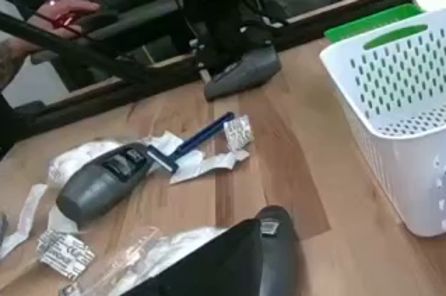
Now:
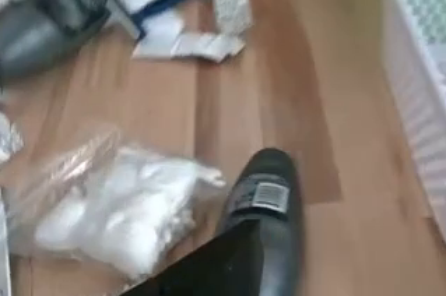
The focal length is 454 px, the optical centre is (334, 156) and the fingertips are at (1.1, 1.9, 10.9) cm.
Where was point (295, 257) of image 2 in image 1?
[291, 266]
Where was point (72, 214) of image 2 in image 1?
[126, 281]
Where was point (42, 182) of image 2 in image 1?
[107, 272]
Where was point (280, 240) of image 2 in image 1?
[275, 249]
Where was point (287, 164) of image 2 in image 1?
[282, 212]
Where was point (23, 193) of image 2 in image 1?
[93, 280]
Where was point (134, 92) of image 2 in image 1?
[171, 205]
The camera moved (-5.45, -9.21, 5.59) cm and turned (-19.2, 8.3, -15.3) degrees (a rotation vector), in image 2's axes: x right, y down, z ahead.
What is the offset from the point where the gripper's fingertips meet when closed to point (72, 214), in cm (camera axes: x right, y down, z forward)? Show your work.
In image 1: (126, 281)
Lens distortion: small
Without the rotation = (126, 281) rotated by (19.2, -8.3, 15.3) degrees = (37, 59)
Shift in y = 59 - 214 = -155 px
Pixels from centre = 59 - 156 = -97 px
Depth = (focal length * move down - pixels from centre * move ahead) / shift = (454 * (-9.21) - (-97) * 5.59) / (-155) = (-4181.34 - (-542.23)) / (-155) = -3639.11 / (-155) = 23.5 cm
Right of the camera = (x - centre x) * depth / focal length = (72 - 334) * 23.5 / 454 = -13.6 cm
Down from the camera = (y - centre y) * depth / focal length = (214 - 156) * 23.5 / 454 = 3.0 cm
From the fingertips = (right, down, depth) - fingertips = (-13.6, 3.0, 23.5) - (1.1, 1.9, 10.9) = (-14.7, 1.1, 12.6) cm
Between the fingers? no
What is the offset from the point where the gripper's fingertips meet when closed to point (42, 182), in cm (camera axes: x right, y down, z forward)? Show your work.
In image 1: (107, 272)
Lens distortion: small
Without the rotation = (107, 272) rotated by (19.2, -8.3, 15.3) degrees = (16, 44)
Shift in y = 44 - 182 = -138 px
Pixels from centre = 44 - 156 = -112 px
Depth = (focal length * move down - pixels from centre * move ahead) / shift = (454 * (-9.21) - (-112) * 5.59) / (-138) = (-4181.34 - (-626.08)) / (-138) = -3555.26 / (-138) = 25.8 cm
Right of the camera ~ -16.8 cm
Down from the camera ~ 1.5 cm
From the fingertips = (right, down, depth) - fingertips = (-16.8, 1.5, 25.8) - (1.1, 1.9, 10.9) = (-17.9, -0.4, 14.9) cm
Between the fingers? no
